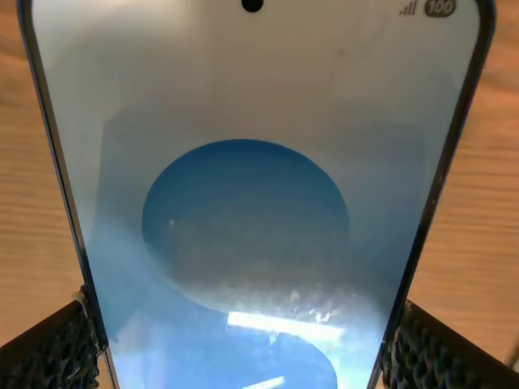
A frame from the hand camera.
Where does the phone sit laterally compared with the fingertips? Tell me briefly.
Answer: About 0.1 inches to the right.
